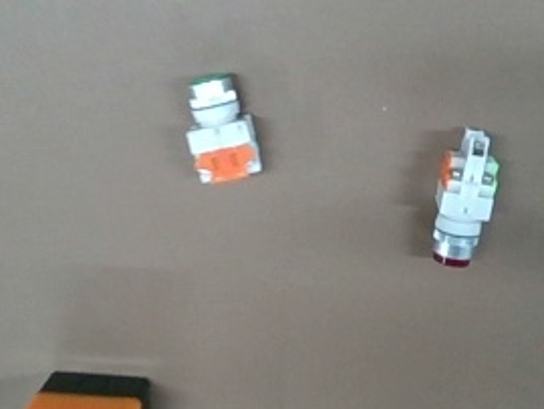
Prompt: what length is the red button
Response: 8 centimeters

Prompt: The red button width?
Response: 4 centimeters

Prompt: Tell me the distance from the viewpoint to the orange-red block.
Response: 47 centimeters

